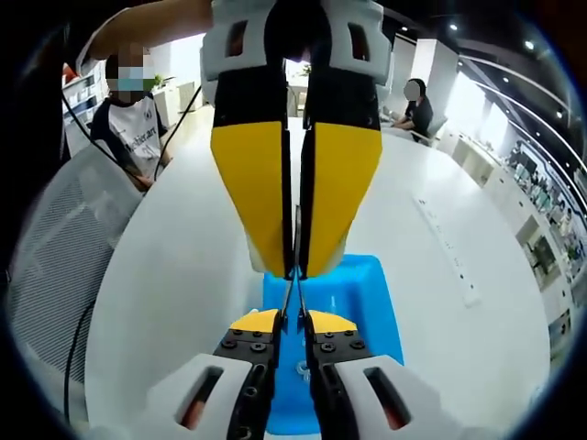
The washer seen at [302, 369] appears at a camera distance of 15.2 cm.
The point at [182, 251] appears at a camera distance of 23.1 cm.
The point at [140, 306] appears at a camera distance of 16.5 cm.
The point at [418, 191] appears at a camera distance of 41.5 cm.
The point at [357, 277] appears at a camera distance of 21.6 cm.
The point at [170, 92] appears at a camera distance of 207.6 cm.
